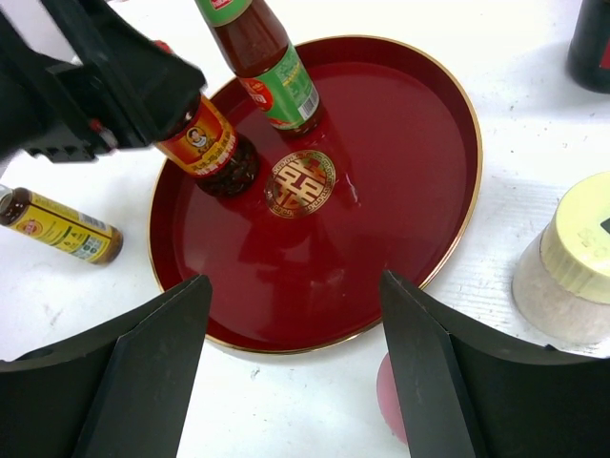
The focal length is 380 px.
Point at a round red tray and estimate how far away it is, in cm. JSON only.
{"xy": [381, 162], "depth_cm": 31.2}
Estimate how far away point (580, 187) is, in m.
0.152
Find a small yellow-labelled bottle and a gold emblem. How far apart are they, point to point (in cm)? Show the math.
Small yellow-labelled bottle: pixel (57, 227), depth ≈ 34.4 cm
Gold emblem: pixel (300, 180), depth ≈ 33.8 cm
Gap in the image plane ≈ 22.9 cm
Depth gap = 34.4 - 33.8 = 0.6 cm
Distance = √(gap in the image plane² + depth gap²) = √(22.9² + 0.6²) = 22.9 cm
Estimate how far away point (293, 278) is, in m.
0.302
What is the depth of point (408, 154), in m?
0.306
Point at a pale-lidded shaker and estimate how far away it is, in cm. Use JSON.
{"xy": [572, 263], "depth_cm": 14.7}
